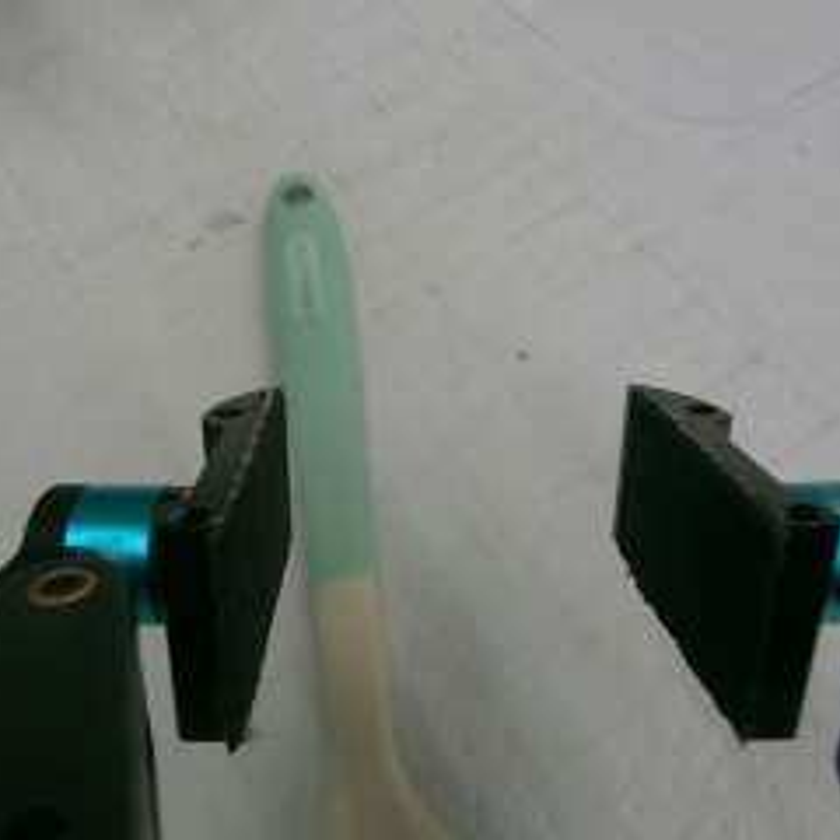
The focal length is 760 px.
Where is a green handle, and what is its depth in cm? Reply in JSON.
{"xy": [309, 260], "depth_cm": 18.4}
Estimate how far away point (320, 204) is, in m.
0.194
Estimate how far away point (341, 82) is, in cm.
21.8
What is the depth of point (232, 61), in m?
0.226
